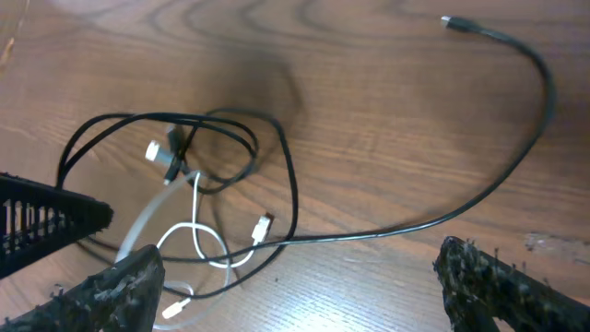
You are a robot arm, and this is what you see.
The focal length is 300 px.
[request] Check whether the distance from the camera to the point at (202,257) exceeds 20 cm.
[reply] yes
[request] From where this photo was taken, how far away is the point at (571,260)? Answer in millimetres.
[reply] 209 mm
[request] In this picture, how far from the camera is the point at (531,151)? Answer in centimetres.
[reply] 23.2 cm
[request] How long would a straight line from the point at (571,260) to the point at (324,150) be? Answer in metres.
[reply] 0.208 m
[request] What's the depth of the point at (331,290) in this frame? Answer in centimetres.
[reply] 27.6 cm
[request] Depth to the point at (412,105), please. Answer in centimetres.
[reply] 28.0 cm
